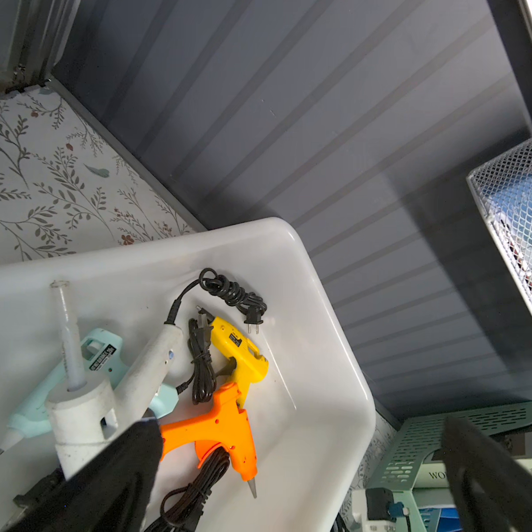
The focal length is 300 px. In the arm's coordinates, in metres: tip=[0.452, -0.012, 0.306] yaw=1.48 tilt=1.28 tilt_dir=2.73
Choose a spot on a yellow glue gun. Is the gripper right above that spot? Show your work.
Yellow glue gun: at (236, 348)
Where the gripper would land: (47, 486)
Offset right in the picture ≈ 0.149 m
Offset up in the picture ≈ 0.152 m
Picture right, in the arm's axes = (cos(yaw), sin(yaw)) = (cos(1.48), sin(1.48)) = (0.091, 0.996)
Picture up, in the arm's axes = (-sin(yaw), cos(yaw)) = (-0.996, 0.091)
Move = offset right × picture right + offset up × picture up = 0.149 × (0.091, 0.996) + 0.152 × (-0.996, 0.091) = (-0.138, 0.162) m
Target = tip + move = (0.452, -0.012) + (-0.138, 0.162) = (0.314, 0.150) m
Distance to move = √((-0.138)² + 0.162²) = 0.213 m
Lined up (within 0.02 m)? 0.213 ≥ 0.02, so no
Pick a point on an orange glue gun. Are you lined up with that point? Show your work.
Orange glue gun: at (216, 429)
Where the gripper would land: (47, 486)
Offset right in the picture ≈ 0.131 m
Offset up in the picture ≈ 0.054 m
Picture right, in the arm's axes = (cos(yaw), sin(yaw)) = (cos(1.48), sin(1.48)) = (0.091, 0.996)
Picture up, in the arm's axes = (-sin(yaw), cos(yaw)) = (-0.996, 0.091)
Move = offset right × picture right + offset up × picture up = 0.131 × (0.091, 0.996) + 0.054 × (-0.996, 0.091) = (-0.042, 0.135) m
Target = tip + move = (0.452, -0.012) + (-0.042, 0.135) = (0.410, 0.123) m
Distance to move = √((-0.042)² + 0.135²) = 0.141 m
Lined up (within 0.02 m)? 0.141 ≥ 0.02, so no
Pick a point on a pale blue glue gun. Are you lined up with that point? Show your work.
Pale blue glue gun: at (100, 344)
Where the gripper would land: (47, 486)
Offset right in the picture ≈ -0.008 m (measured in the arm's xy plane; from this camera angle, the point appears right of the landing spot)
Offset up in the picture ≈ 0.107 m
Picture right, in the arm's axes = (cos(yaw), sin(yaw)) = (cos(1.48), sin(1.48)) = (0.091, 0.996)
Picture up, in the arm's axes = (-sin(yaw), cos(yaw)) = (-0.996, 0.091)
Move = offset right × picture right + offset up × picture up = -0.008 × (0.091, 0.996) + 0.107 × (-0.996, 0.091) = (-0.107, 0.002) m
Target = tip + move = (0.452, -0.012) + (-0.107, 0.002) = (0.345, -0.010) m
Distance to move = √((-0.107)² + 0.002²) = 0.107 m
Lined up (within 0.02 m)? 0.107 ≥ 0.02, so no
